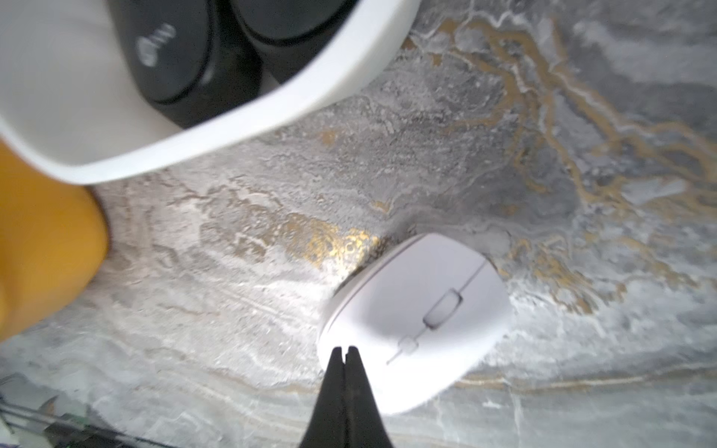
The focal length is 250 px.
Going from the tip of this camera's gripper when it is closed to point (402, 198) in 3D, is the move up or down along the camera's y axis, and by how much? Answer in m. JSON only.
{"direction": "up", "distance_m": 0.060}

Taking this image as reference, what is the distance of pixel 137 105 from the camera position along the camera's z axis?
0.400 feet

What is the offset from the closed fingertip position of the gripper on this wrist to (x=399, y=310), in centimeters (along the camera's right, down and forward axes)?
(2.2, -1.3, 1.5)

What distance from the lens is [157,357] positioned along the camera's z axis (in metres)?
0.22

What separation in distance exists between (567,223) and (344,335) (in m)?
0.10

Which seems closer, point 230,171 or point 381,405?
point 381,405

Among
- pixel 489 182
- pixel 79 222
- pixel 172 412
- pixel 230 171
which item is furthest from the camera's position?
pixel 172 412

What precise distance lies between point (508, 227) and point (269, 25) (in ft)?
0.38

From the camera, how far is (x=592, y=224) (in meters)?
0.10

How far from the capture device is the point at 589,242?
0.10 metres

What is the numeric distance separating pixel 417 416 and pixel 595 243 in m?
0.13

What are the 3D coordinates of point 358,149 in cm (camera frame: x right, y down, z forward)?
(0.5, -3.1, 11.9)

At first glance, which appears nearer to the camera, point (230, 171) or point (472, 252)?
point (472, 252)

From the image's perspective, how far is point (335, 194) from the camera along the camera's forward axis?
0.13m

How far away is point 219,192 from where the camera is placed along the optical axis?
5.95 inches

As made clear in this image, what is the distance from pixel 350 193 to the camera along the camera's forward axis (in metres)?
0.13

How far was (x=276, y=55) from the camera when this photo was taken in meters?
0.09

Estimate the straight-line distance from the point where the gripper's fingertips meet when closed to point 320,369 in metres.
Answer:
0.08

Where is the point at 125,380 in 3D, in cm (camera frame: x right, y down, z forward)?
(-22.4, 15.3, 25.4)

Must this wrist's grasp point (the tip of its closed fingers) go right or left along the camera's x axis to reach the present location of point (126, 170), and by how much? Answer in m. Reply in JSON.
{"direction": "left", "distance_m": 0.065}

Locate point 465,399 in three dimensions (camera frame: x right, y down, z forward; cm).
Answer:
(6.5, 9.3, 13.8)

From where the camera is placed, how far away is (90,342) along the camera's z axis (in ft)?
0.84

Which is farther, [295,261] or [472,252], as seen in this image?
[295,261]

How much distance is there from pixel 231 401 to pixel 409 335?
0.18m

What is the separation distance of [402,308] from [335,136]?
0.08m

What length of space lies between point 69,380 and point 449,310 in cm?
44.2

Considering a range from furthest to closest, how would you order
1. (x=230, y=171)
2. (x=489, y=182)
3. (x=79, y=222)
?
(x=79, y=222), (x=230, y=171), (x=489, y=182)
